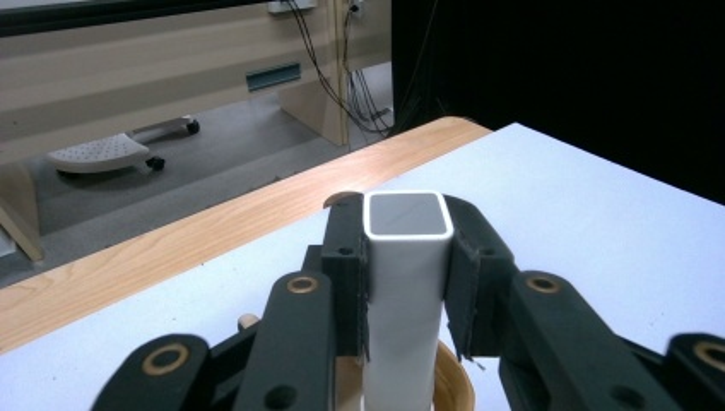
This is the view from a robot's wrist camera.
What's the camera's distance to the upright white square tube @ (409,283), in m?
Depth: 0.091 meters.
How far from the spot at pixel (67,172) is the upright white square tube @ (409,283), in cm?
Just about 181.2 centimeters.
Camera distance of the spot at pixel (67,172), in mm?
Its depth is about 1458 millimeters.
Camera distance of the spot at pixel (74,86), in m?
Maybe 1.015 meters.
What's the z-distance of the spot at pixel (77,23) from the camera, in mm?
About 708 millimeters from the camera.
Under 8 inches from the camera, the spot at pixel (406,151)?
No.
